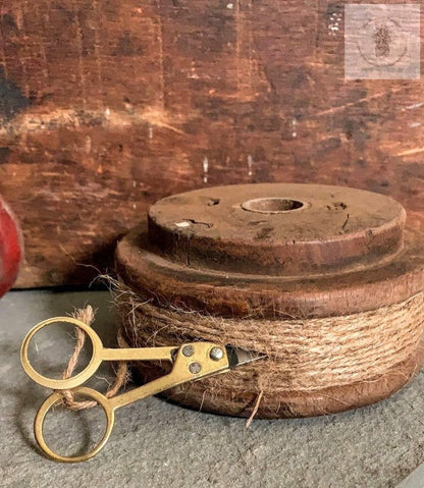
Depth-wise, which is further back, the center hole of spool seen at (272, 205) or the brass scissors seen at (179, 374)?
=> the center hole of spool
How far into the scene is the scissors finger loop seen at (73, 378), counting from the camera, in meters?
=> 0.416 meters
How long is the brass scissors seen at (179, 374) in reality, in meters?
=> 0.102 meters
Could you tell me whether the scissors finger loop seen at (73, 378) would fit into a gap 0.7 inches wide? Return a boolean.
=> false
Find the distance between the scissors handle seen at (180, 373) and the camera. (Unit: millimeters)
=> 427 millimeters
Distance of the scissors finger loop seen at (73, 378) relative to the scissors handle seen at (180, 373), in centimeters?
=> 4.7 centimeters
